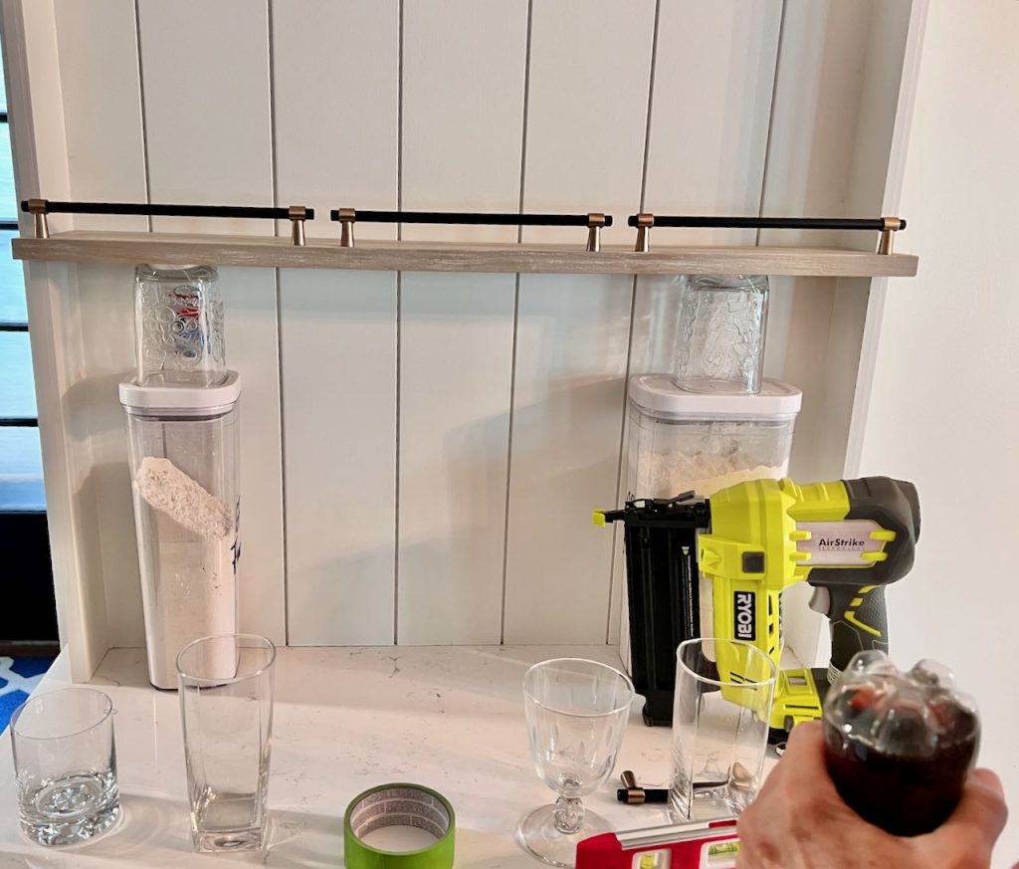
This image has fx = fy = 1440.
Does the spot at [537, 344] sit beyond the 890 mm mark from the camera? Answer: yes
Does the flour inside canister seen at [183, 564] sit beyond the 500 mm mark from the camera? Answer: yes
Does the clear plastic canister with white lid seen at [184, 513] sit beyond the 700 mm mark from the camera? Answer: yes
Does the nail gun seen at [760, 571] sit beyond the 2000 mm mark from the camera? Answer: no
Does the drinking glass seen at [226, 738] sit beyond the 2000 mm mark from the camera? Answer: no
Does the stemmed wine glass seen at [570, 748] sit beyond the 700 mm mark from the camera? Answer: yes
